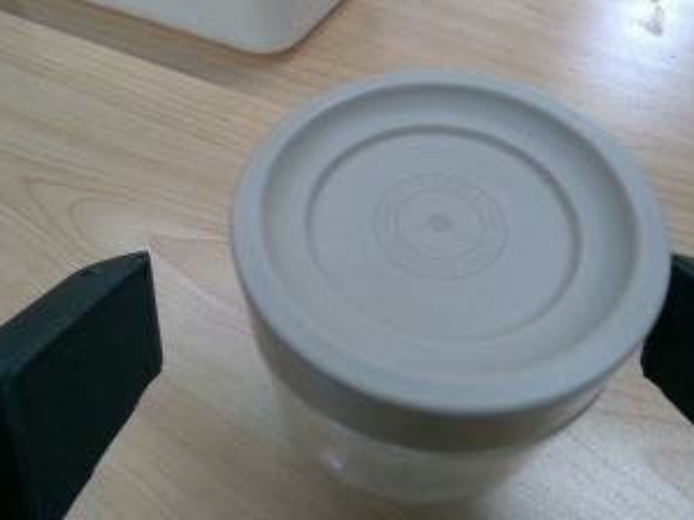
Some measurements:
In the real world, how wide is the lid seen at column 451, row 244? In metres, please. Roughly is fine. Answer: 0.07 metres
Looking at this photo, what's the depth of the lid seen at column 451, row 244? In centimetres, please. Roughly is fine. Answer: 10 centimetres
